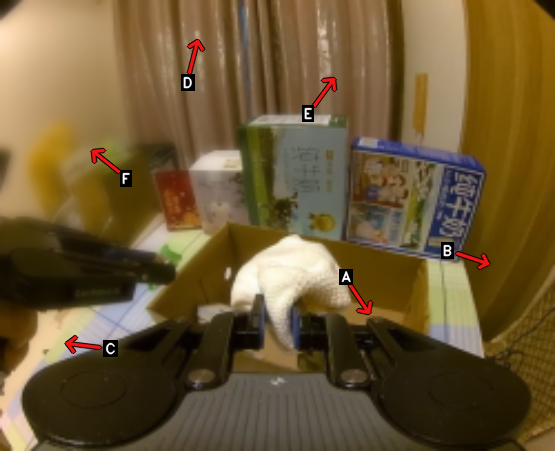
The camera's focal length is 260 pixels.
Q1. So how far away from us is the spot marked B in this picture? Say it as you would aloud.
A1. fifty-six centimetres

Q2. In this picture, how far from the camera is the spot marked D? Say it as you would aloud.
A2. one hundred eleven centimetres

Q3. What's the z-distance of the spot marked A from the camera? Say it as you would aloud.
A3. forty-two centimetres

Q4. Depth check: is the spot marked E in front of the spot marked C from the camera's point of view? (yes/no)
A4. no

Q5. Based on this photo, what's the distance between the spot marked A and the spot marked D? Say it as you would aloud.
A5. one hundred fifty-six centimetres

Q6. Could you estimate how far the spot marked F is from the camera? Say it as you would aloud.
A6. one hundred twenty-two centimetres

